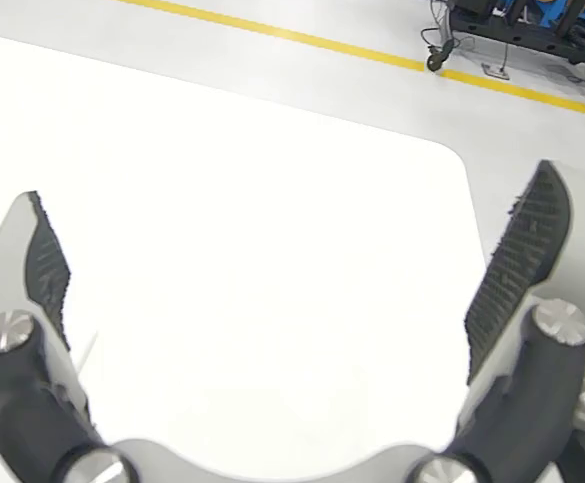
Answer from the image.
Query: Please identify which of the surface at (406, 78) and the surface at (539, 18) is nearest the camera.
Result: surface at (406, 78)
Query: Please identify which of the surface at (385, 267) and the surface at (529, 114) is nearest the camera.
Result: surface at (385, 267)
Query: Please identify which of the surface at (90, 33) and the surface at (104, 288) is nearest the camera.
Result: surface at (104, 288)
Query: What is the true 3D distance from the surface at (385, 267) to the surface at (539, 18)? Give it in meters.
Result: 2.65
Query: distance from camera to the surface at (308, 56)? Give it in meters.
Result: 1.99
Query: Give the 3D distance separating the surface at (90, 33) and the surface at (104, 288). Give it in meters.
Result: 1.81
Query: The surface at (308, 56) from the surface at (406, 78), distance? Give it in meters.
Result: 0.43
